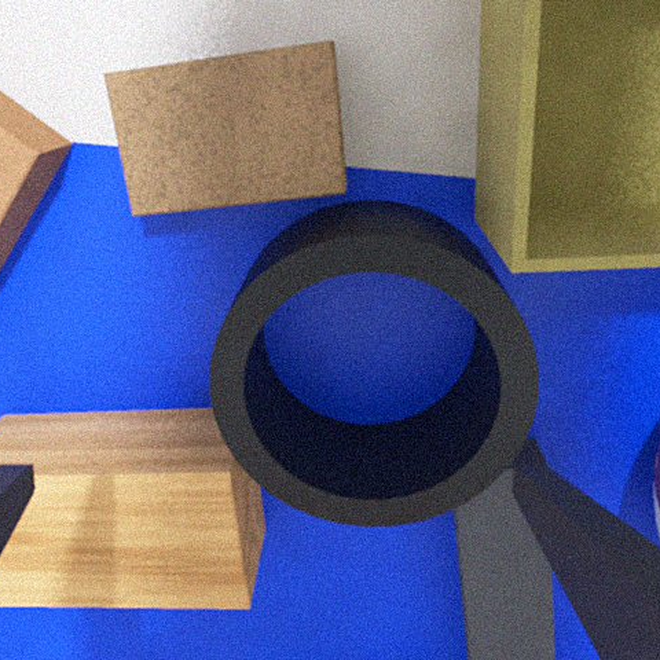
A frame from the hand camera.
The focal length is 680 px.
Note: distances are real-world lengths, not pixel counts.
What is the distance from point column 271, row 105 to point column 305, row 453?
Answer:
114 mm
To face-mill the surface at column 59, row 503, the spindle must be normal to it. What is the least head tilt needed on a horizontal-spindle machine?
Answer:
90°
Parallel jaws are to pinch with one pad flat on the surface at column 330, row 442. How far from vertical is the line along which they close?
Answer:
90°
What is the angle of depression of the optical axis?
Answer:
68°
